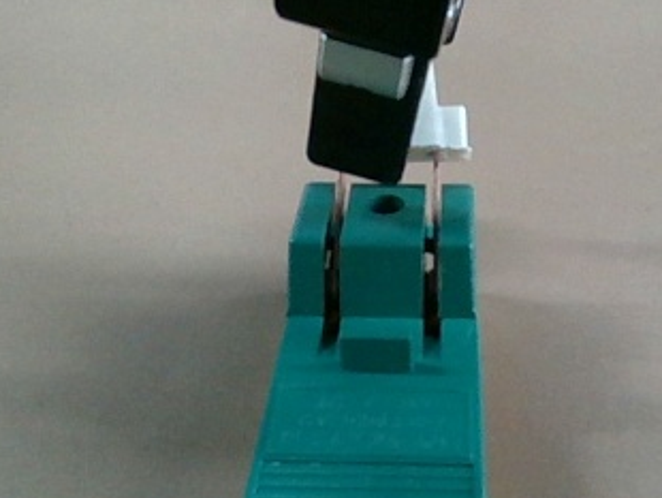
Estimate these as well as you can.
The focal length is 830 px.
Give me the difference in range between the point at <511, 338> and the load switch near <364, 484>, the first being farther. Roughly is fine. 3 in
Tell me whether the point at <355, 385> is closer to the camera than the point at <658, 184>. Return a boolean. true
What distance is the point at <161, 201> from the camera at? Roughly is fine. 12 in
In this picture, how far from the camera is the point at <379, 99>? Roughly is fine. 6 in
